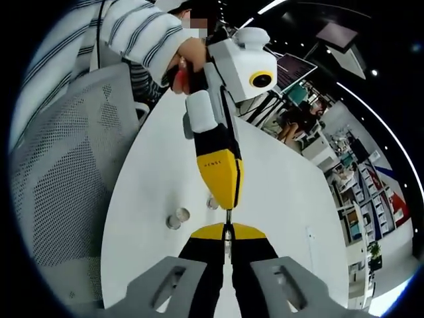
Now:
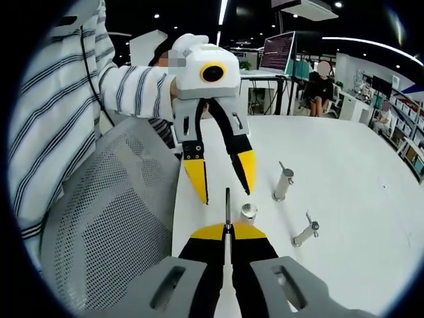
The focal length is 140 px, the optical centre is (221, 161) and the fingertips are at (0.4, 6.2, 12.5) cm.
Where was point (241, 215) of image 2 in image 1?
[175, 216]
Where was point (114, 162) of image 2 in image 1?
[79, 112]
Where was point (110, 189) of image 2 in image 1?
[66, 142]
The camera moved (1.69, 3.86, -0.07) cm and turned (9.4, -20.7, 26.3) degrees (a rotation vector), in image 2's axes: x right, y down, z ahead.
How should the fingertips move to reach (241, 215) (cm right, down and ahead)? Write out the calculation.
Match in image 1: (175, 216)
Lens distortion: too large to triangulate
Depth by eye ≈ 16.4 cm
Right of the camera ≈ 2.5 cm
Down from the camera ≈ 6.6 cm
From the fingertips = (right, down, depth) - fingertips = (2.5, 6.6, 16.4) - (0.4, 6.2, 12.5) = (2.1, 0.4, 3.9) cm
Between the fingers? no
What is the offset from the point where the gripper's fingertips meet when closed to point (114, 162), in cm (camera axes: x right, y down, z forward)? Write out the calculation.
Match in image 1: (79, 112)
Lens distortion: too large to triangulate
Depth by eye ≈ 18.4 cm
Right of the camera ≈ -17.7 cm
Down from the camera ≈ 0.1 cm
From the fingertips = (right, down, depth) - fingertips = (-17.7, 0.1, 18.4) - (0.4, 6.2, 12.5) = (-18.1, -6.1, 5.9) cm
Between the fingers? no
